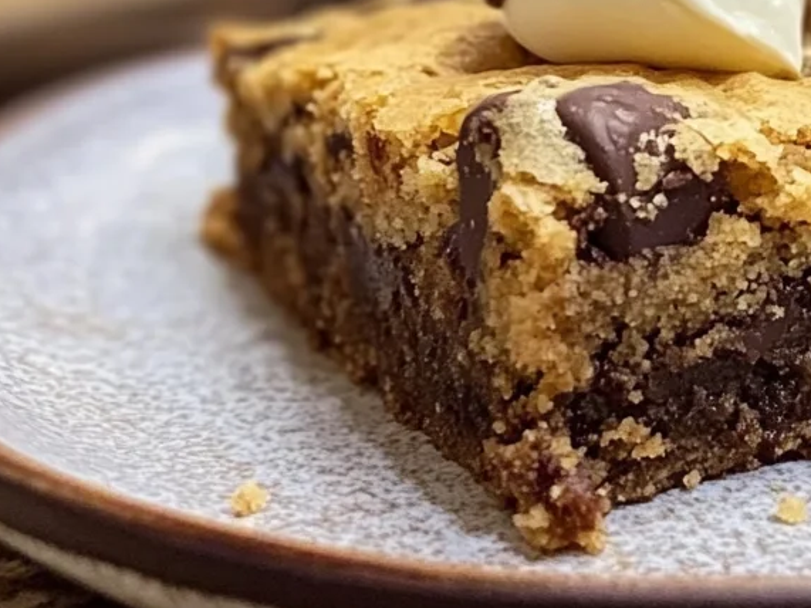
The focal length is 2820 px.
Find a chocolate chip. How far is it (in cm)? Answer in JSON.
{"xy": [476, 181], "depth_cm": 22.6}
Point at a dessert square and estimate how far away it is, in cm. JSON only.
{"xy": [740, 233], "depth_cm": 23.1}
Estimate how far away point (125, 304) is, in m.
0.264
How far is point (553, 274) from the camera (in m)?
0.223
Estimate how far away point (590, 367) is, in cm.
22.8
